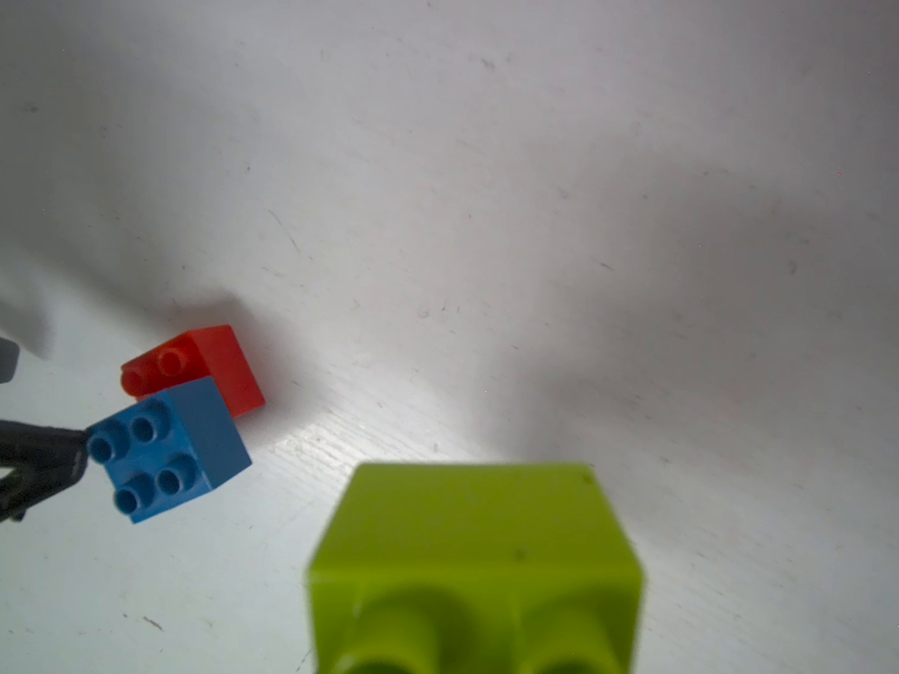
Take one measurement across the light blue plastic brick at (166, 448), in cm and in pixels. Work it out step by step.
True size ~ 3.1 cm
Opposite edges: (143, 401), (191, 498)
Apparent size = sqrt((191 - 143)**2 + (498 - 401)**2) = 108 px
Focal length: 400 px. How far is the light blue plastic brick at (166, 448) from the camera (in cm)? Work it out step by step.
Depth = focal length * true size / apparent size = 400 * 3.1 / 108 = 11.5 cm
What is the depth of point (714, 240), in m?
0.130
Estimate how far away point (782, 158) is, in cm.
12.4
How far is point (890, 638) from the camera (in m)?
0.144
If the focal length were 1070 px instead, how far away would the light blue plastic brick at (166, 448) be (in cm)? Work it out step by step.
Depth = focal length * true size / apparent size = 1070 * 3.1 / 108 = 30.7 cm
